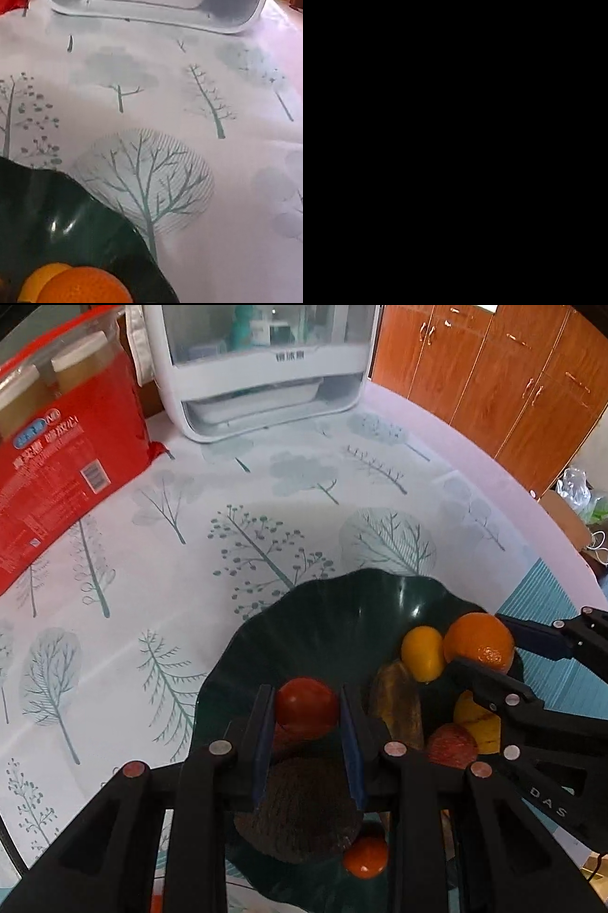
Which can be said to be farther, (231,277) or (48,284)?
(231,277)

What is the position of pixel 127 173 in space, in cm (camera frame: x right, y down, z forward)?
(-1.6, 1.5, 21.7)

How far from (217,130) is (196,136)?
20mm

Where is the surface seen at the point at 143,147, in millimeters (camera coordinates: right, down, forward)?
(-5, -3, 234)

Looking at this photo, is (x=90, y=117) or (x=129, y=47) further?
(x=129, y=47)

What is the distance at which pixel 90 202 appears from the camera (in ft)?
0.561

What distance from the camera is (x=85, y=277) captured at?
10.5 cm

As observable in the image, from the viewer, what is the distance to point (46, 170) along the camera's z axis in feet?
0.579

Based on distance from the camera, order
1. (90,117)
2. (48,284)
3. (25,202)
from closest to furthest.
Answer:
(48,284) < (25,202) < (90,117)

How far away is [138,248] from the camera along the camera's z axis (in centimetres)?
15.7

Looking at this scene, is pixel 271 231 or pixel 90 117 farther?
pixel 90 117

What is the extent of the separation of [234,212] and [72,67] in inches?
7.16

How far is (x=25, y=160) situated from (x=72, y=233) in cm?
7.3

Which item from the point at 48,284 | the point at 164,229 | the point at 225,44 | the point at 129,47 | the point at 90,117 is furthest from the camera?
the point at 225,44

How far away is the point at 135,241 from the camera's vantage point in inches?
6.26

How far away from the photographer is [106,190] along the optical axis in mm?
206

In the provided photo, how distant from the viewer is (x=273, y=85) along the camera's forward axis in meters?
0.319

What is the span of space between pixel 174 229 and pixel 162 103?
111 mm

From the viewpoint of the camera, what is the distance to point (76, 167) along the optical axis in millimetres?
214

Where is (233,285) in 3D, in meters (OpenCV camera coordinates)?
(0.051, 0.076, 0.179)

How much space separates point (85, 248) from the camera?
16.2 centimetres

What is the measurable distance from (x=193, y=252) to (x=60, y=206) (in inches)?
3.22

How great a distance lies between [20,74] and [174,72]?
13.7 centimetres
